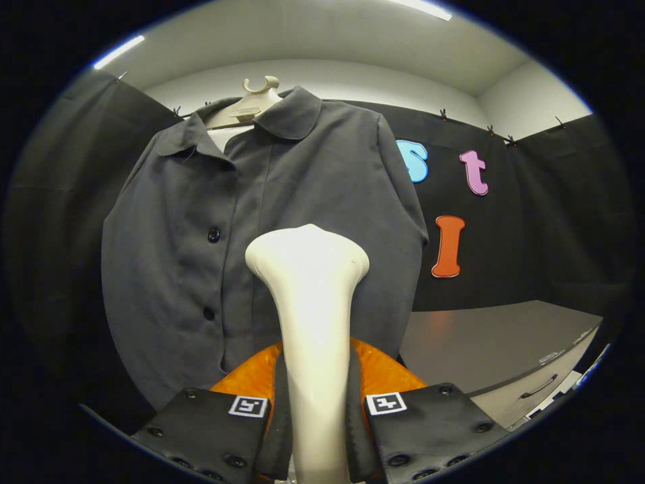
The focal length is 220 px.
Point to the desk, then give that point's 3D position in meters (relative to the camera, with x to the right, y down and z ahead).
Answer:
(488, 343), at (0.288, 0.195, 0.258)

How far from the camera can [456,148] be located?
97.4 cm

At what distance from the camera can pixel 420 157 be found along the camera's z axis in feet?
3.143

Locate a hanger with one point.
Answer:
(254,101)

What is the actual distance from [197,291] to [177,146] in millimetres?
234

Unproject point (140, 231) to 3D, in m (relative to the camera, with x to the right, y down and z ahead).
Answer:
(-0.247, -0.020, 0.223)

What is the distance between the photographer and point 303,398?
8.3cm

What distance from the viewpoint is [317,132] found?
248 millimetres

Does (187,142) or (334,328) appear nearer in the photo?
(334,328)

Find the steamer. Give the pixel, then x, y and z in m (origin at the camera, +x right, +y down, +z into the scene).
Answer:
(313,323), at (-0.005, 0.051, 0.113)

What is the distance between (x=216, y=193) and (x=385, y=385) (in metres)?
0.260

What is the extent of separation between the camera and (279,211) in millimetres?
229

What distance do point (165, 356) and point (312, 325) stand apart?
0.240m

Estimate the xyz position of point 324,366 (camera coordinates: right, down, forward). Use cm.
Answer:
(0.1, 7.3, 9.7)

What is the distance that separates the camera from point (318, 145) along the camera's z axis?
0.807 ft

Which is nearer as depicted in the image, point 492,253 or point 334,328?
point 334,328

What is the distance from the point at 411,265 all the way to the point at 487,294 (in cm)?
111.4

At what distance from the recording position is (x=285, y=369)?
0.096 m

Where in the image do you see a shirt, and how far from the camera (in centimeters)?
[185, 269], 21.6 centimeters

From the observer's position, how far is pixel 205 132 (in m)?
0.246

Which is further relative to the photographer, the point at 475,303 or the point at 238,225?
the point at 475,303
